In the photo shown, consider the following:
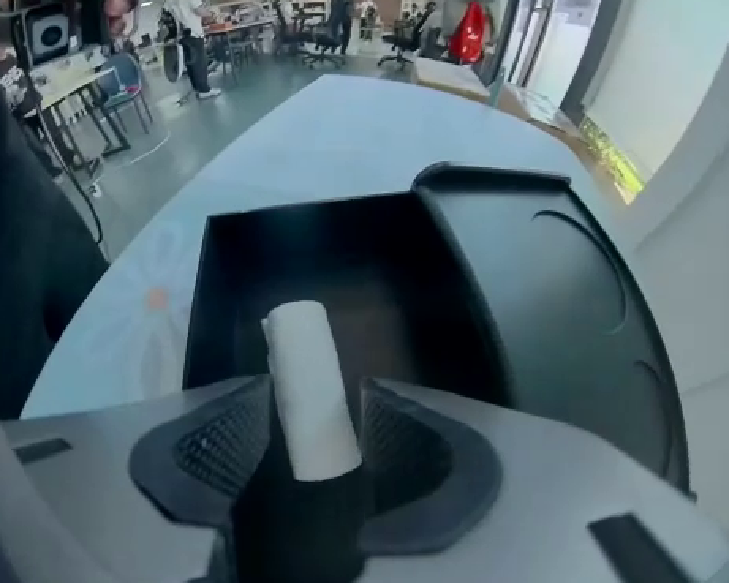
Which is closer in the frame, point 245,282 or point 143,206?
point 245,282

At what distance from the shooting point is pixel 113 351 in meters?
0.11

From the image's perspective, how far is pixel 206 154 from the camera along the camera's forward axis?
1.33m

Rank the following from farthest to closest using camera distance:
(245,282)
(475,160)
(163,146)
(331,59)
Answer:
(331,59)
(163,146)
(475,160)
(245,282)

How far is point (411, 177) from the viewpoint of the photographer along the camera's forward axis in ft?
0.83

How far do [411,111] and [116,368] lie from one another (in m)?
0.52

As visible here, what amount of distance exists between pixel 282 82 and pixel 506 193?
3.28 meters

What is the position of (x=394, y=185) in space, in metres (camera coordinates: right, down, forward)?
(0.035, -0.112, 0.242)

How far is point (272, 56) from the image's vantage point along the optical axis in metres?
2.77

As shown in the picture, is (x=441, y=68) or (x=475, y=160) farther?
(x=441, y=68)

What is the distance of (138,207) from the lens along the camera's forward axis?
102.9 cm

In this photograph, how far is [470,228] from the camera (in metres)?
0.12

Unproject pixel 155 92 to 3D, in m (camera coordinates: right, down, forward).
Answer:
(-2.844, -2.837, 1.851)

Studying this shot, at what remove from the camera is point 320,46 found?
8.099ft

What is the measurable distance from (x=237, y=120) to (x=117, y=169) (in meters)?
1.15

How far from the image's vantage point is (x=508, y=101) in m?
0.76

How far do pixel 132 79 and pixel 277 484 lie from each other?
322.3 cm
